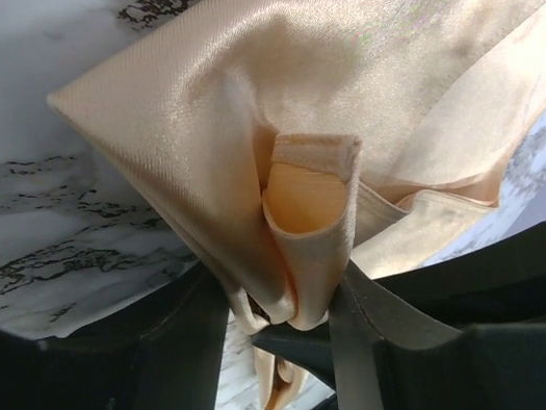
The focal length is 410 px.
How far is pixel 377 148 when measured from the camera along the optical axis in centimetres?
16.5

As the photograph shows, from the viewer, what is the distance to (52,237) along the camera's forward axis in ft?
0.332

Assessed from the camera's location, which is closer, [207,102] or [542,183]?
[207,102]

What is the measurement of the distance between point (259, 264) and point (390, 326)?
5.0 cm

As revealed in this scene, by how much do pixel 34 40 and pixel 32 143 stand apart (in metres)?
0.021

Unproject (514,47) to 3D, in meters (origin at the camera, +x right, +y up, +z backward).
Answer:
(0.122, 0.080, -0.198)

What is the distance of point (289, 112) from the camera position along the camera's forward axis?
119 mm

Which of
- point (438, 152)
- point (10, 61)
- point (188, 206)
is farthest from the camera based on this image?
point (438, 152)

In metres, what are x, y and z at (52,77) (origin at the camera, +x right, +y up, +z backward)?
(-0.042, 0.024, -0.079)

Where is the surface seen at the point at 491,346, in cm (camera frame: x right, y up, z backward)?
(1.8, -1.1, -3.2)

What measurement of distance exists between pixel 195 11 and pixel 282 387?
0.679 feet

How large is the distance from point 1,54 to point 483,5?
0.155m

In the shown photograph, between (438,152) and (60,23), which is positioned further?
(438,152)

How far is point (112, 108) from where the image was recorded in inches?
3.17

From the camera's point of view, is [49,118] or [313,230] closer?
[49,118]

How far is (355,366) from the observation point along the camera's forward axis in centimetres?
7.3

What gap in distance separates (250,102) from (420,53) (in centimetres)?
7.6

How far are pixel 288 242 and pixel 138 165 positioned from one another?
4.2 centimetres

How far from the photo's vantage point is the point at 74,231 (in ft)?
0.342

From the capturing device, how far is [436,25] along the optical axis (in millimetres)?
136

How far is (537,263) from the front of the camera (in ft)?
0.409

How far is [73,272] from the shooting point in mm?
112

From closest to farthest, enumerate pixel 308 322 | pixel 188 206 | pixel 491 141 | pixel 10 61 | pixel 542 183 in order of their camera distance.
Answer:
pixel 10 61, pixel 188 206, pixel 308 322, pixel 491 141, pixel 542 183
